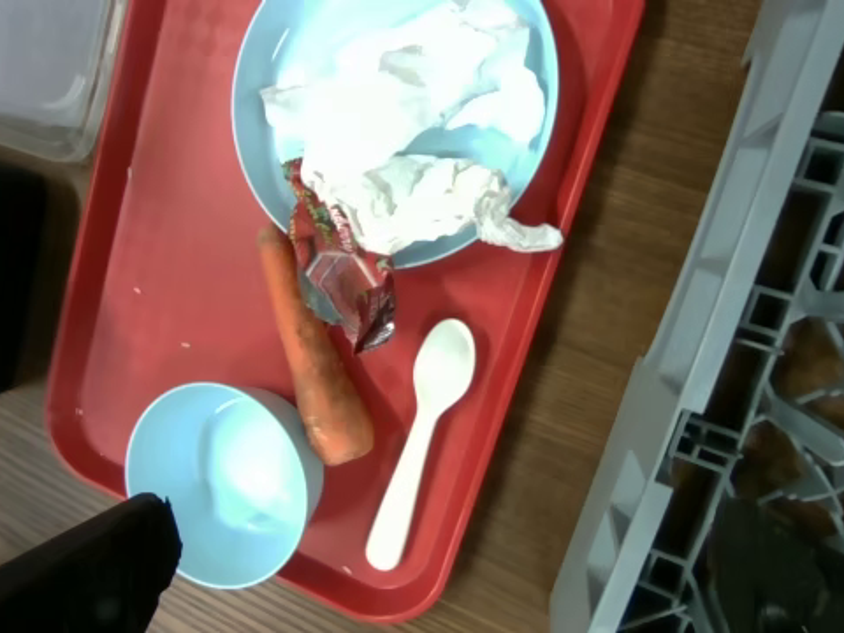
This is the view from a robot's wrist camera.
If the red tray at pixel (166, 313) were dragged vertically to the bottom of the photo, would the bottom-right quarter contain it?
1) yes
2) no

2

Ranked by vertical place in the image, with rank 1 nearest the top edge, which of the red wrapper or the carrot has the higher-numbered rank?
1) the carrot
2) the red wrapper

1

If the photo were flipped upside down, which of the white tissue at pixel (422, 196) or the carrot would end up nearer the top edge?
1) the white tissue
2) the carrot

2

